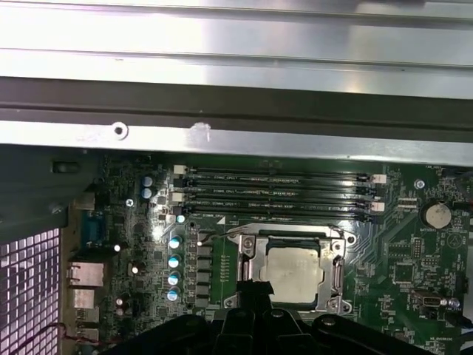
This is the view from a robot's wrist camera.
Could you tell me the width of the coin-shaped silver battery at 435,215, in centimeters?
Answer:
The coin-shaped silver battery at 435,215: about 2.2 cm.
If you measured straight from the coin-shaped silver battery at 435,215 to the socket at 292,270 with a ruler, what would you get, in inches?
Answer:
About 4.8 in, straight-line.
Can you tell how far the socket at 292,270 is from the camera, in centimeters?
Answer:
Roughly 23.0 cm from the viewpoint.
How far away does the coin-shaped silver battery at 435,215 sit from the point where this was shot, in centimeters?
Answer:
23.0 cm or so.
